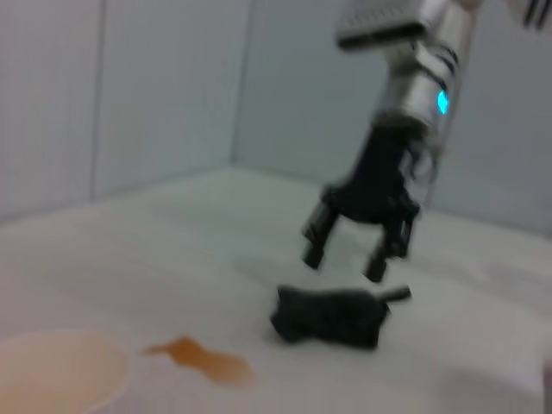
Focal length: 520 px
<question>What's the depth to the point at (x=111, y=152)? Roughly is fine.</question>
<answer>726 mm</answer>
<question>Is the camera closer to the point at (x=127, y=84) than to the point at (x=505, y=386)? Return a boolean.</question>
<answer>false</answer>
<question>What depth does the camera see the point at (x=283, y=141) at? Roughly is fine.</question>
<answer>992 mm</answer>
<question>Okay, the point at (x=296, y=325) versus the point at (x=341, y=274): which one's closer to the camera?</question>
<answer>the point at (x=296, y=325)</answer>
<question>Does the point at (x=247, y=236) lie beyond 1700 mm of the camera? Return a boolean.</question>
<answer>false</answer>
<question>Kindly provide the distance between the point at (x=505, y=386) and the point at (x=341, y=274). Roughly is fine.</question>
<answer>221 mm</answer>
